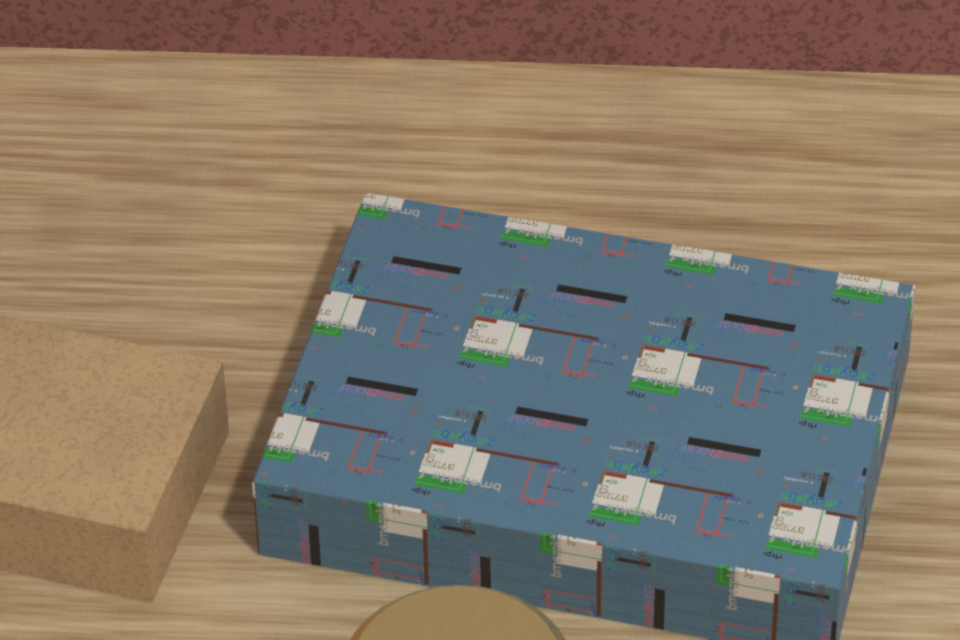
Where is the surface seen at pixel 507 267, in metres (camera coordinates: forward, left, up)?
(1.472, -0.010, 0.019)

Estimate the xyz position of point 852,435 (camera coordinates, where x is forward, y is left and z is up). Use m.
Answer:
(1.412, -0.131, -0.041)

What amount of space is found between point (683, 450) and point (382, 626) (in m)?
0.186

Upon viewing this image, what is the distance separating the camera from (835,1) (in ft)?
5.661

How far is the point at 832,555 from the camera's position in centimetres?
137.4

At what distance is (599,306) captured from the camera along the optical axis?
145.7 cm

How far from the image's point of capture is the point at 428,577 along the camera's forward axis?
4.643 ft

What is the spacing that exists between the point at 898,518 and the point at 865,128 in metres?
0.203

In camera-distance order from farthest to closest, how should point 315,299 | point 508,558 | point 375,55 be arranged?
point 375,55, point 315,299, point 508,558

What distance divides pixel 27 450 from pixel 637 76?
0.324 metres

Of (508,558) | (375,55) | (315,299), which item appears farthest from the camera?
(375,55)

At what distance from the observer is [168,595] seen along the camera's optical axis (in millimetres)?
1418

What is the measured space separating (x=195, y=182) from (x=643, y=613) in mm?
281

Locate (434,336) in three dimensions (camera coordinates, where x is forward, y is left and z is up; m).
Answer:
(1.448, 0.016, -0.006)

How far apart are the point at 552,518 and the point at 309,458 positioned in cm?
8.9

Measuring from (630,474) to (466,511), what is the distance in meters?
0.059

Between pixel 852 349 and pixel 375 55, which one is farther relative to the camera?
pixel 375 55

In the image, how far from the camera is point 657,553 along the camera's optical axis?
137.6cm

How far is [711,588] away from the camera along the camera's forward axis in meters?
1.381

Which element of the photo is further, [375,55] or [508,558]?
[375,55]

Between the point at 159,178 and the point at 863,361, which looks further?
the point at 159,178

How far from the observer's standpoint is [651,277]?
4.814 ft

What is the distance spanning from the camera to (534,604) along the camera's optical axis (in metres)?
1.411
